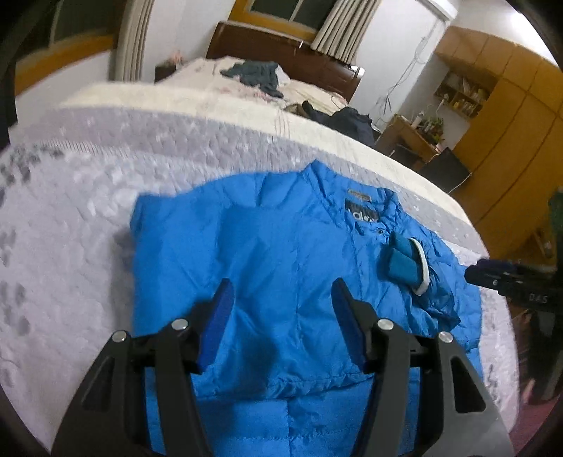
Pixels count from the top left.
Between point (161, 334) and point (457, 272), how far is it, in meters? A rough figure will do. Tell me briefly.
The distance is about 0.4 meters.
Need depth of point (330, 91) from the camera. Report lengths in meters. A rough figure will do. Tell me briefly.
Roughly 2.1 meters from the viewpoint.
closest to cam between point (215, 59) and point (457, 272)? Tell me briefly.
point (457, 272)
Of point (431, 125) and point (161, 334), which sits deeper in the scene? Tell me briefly.
Point (431, 125).
Order point (299, 178) and point (382, 71) by distance to the camera: which is closest? Tell me briefly.
Point (299, 178) is nearer.
